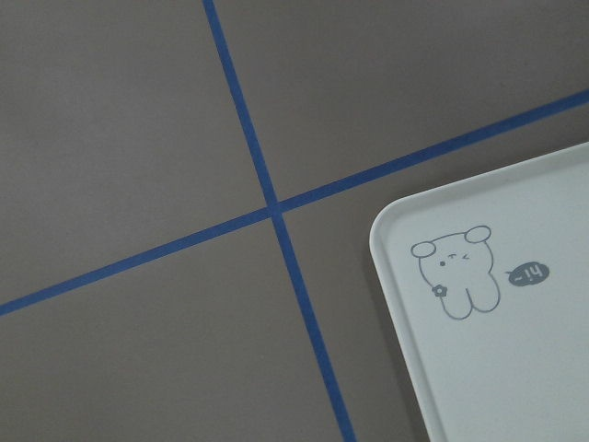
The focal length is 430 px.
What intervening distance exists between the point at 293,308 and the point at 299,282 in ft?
0.073

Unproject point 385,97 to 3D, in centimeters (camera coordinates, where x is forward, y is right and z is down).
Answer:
(35.6, 7.5, -10.5)

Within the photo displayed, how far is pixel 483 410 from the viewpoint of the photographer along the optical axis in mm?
307

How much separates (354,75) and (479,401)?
0.897 feet

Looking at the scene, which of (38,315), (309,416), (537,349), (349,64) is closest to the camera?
(537,349)

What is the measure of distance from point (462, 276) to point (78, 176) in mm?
356

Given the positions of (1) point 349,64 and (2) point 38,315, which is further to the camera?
(2) point 38,315

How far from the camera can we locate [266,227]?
364mm

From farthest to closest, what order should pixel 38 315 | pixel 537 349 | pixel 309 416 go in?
pixel 38 315, pixel 309 416, pixel 537 349

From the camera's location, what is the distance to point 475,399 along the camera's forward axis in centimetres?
31.0

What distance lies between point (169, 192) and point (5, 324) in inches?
8.15

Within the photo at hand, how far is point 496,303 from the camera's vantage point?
31.5 cm

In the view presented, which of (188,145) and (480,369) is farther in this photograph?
(188,145)

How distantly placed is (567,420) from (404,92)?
0.887 feet

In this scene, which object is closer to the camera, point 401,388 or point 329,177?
point 401,388

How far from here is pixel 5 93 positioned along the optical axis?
0.443 m

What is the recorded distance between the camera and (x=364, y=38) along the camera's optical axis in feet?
1.203

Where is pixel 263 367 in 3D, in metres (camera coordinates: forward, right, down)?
(0.349, -0.025, 0.118)

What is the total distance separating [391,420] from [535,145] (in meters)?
0.235

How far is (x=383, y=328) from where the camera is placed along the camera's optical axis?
0.332 meters

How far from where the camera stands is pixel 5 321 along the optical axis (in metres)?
0.408

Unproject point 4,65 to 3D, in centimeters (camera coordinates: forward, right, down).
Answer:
(44.9, -30.7, -16.6)

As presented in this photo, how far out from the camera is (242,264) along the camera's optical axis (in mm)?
364
